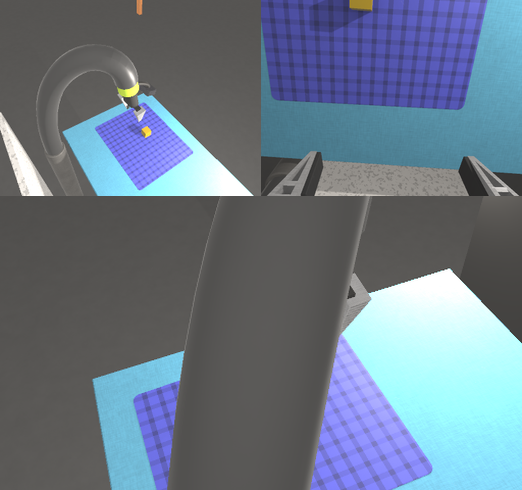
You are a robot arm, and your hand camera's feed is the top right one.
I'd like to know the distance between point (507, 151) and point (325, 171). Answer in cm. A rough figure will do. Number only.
52

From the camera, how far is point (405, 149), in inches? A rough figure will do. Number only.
16

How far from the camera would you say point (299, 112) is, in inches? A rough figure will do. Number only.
14

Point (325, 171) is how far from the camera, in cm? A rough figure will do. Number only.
61

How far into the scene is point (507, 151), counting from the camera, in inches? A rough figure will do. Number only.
16

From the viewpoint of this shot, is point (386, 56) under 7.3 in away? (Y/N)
N

